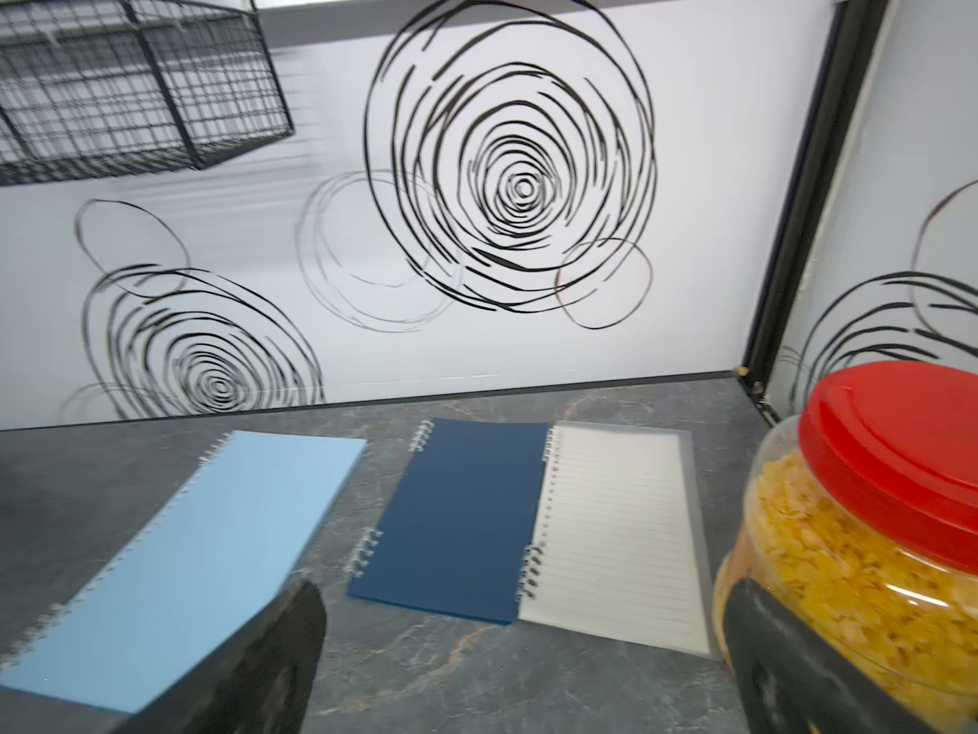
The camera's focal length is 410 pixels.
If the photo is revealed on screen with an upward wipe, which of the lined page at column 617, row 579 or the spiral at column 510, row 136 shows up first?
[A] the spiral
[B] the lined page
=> B
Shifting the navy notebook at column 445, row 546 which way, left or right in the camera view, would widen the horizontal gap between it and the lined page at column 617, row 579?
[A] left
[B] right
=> A
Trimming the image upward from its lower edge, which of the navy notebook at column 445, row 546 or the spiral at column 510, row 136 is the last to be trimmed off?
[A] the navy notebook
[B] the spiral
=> B
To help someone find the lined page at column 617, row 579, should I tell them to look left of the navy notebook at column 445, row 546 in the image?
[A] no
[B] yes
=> A
